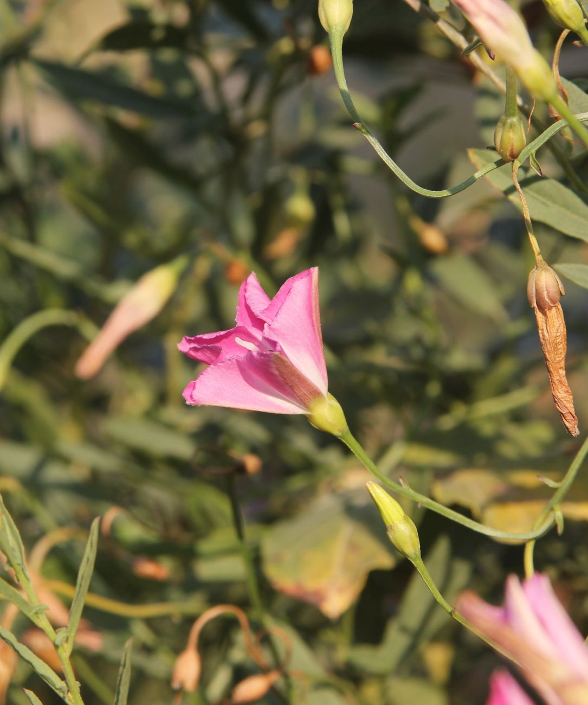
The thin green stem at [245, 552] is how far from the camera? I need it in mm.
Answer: 175 millimeters
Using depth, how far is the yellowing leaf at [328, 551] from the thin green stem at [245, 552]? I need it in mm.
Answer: 28 millimeters
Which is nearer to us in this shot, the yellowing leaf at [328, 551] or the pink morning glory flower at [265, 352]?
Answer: the pink morning glory flower
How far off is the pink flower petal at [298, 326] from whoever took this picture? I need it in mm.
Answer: 145 millimeters
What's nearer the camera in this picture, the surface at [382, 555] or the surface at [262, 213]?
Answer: the surface at [382, 555]
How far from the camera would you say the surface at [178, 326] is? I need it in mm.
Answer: 266 millimeters
